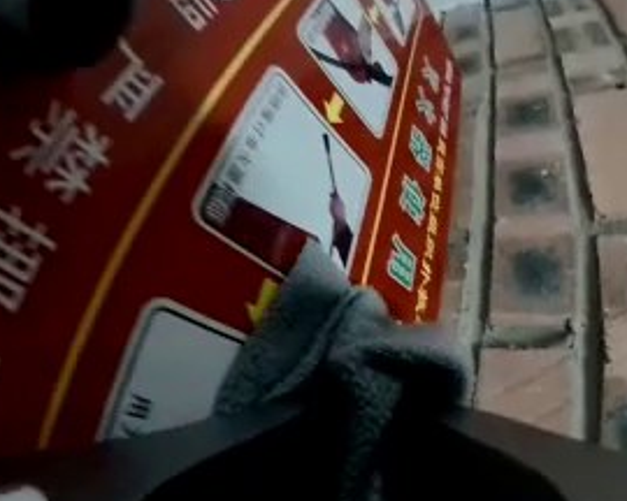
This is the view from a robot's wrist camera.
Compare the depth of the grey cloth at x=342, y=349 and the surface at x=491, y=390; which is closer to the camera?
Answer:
the grey cloth at x=342, y=349
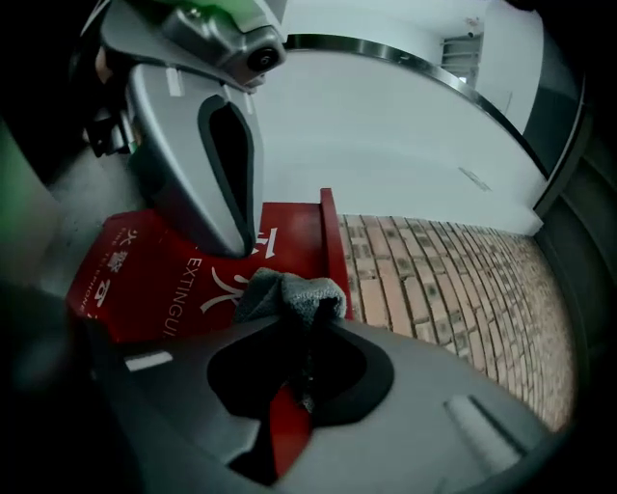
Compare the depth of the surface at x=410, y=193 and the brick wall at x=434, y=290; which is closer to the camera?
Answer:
the brick wall at x=434, y=290
